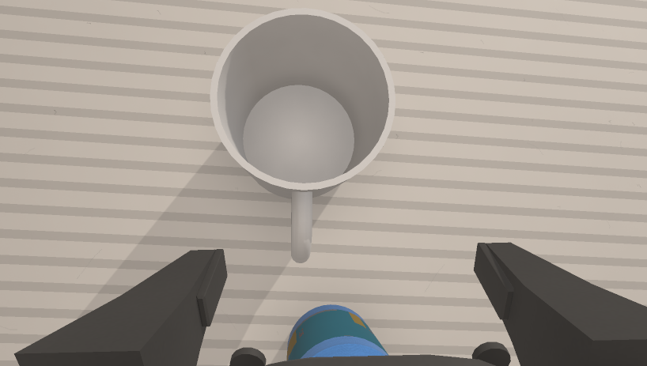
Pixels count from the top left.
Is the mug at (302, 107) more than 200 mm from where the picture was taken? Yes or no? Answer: yes
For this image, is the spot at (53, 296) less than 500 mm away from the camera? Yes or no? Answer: yes
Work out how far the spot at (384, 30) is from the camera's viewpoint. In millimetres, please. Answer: 303 mm
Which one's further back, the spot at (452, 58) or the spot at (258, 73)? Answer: the spot at (452, 58)
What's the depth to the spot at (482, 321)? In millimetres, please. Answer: 292 mm
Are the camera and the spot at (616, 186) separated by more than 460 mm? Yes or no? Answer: no
